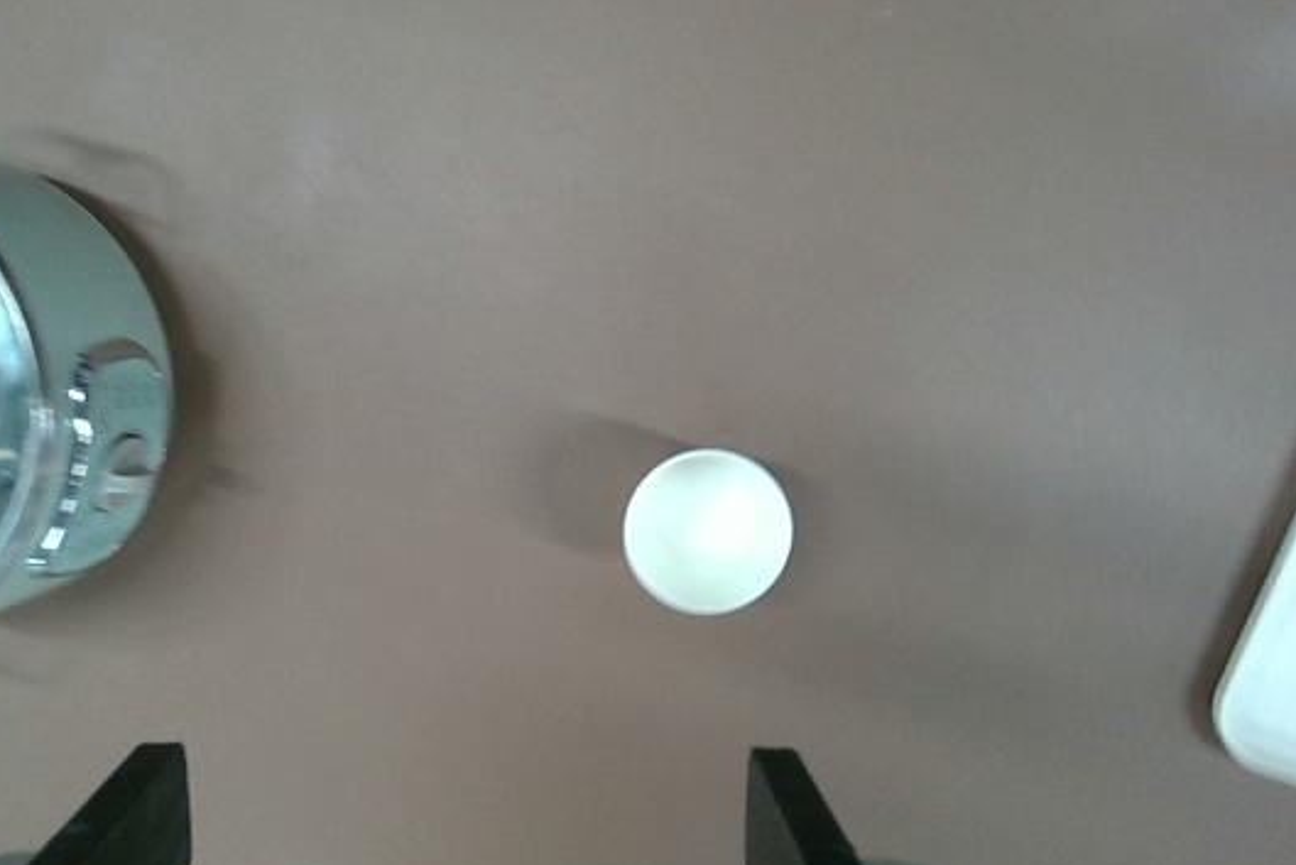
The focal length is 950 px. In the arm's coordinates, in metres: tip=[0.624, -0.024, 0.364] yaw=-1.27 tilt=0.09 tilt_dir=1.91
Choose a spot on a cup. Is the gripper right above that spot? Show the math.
Cup: pixel (709, 535)
Where the gripper would land: (568, 489)
Offset right in the image ≈ 0.071 m
Offset up in the image ≈ -0.013 m
Image right, in the arm's axes = (cos(yaw), sin(yaw)) = (cos(-1.27), sin(-1.27)) = (0.296, -0.955)
Image up, in the arm's axes = (-sin(yaw), cos(yaw)) = (0.955, 0.296)
Move = offset right · image right + offset up · image up = 0.071 · (0.296, -0.955) + (-0.013) · (0.955, 0.296) = (0.009, -0.072) m
New position = tip + move = (0.624, -0.024) + (0.009, -0.072) = (0.633, -0.096) m
Length of the move = √(0.009² + (-0.072)²) = 0.073 m
Lined up (within 0.02 m)? 0.073 ≥ 0.02, so no
